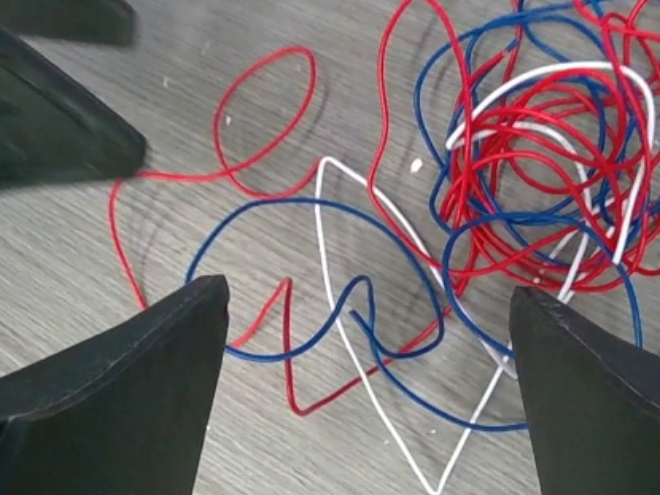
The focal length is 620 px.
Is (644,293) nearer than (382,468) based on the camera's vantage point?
Yes

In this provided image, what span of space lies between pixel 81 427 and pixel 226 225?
0.18m

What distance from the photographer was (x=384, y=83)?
23.0cm

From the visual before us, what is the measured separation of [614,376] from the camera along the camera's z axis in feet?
0.29

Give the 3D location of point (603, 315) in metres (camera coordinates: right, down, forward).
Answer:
(0.092, 0.023, 0.204)

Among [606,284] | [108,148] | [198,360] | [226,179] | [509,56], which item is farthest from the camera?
[226,179]

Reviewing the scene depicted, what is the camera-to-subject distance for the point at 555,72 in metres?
0.20

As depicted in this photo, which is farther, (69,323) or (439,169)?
(69,323)

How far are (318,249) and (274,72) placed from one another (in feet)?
0.24

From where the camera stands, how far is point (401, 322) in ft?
0.75

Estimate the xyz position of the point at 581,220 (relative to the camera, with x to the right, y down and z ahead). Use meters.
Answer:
(0.082, -0.009, 0.196)

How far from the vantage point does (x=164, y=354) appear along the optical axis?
4.40 inches

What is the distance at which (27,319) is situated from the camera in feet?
0.96

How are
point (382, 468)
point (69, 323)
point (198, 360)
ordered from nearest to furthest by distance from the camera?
point (198, 360) → point (382, 468) → point (69, 323)

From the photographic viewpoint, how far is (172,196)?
10.39 inches

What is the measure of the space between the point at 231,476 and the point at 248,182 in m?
0.12

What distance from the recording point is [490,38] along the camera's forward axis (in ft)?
0.70

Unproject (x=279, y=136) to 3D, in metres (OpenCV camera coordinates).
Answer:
(-0.020, -0.044, 0.246)

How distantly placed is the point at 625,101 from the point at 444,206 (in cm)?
6.4

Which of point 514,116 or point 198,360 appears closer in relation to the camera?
point 198,360

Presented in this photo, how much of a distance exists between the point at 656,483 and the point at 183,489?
0.285 ft

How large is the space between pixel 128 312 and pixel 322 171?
0.11 m

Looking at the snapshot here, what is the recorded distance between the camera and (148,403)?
0.10 m
